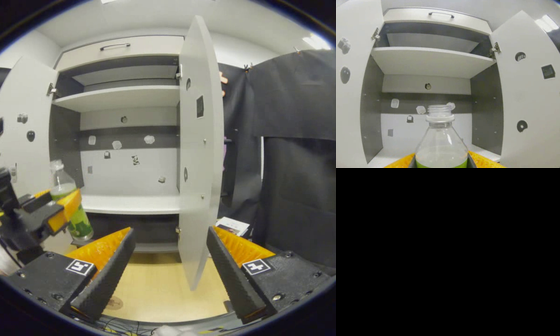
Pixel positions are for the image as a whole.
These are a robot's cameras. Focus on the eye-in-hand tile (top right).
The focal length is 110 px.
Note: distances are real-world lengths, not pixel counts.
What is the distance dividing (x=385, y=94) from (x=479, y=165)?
522 millimetres

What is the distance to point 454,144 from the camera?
9.5cm

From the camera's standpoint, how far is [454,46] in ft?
1.904

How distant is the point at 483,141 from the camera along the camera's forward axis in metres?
0.440

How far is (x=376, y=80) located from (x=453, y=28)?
0.395 meters

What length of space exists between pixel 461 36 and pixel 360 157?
62.2 centimetres

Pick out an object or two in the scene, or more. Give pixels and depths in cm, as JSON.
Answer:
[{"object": "bottle", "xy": [441, 160], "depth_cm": 7.9}]

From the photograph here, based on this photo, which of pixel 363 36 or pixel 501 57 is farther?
pixel 501 57

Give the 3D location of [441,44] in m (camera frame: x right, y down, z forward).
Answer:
(-0.032, -0.237, 0.552)

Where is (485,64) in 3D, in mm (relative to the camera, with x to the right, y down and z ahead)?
(160, -102, 465)

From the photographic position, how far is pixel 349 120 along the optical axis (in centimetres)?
15.7

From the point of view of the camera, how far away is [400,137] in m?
0.434

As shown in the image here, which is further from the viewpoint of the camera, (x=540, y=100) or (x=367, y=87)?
(x=367, y=87)

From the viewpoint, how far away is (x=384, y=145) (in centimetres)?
39.2

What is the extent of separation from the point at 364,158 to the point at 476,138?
0.513 m

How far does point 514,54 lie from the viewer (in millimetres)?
325

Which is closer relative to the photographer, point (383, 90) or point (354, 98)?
point (354, 98)

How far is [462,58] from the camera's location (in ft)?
1.386
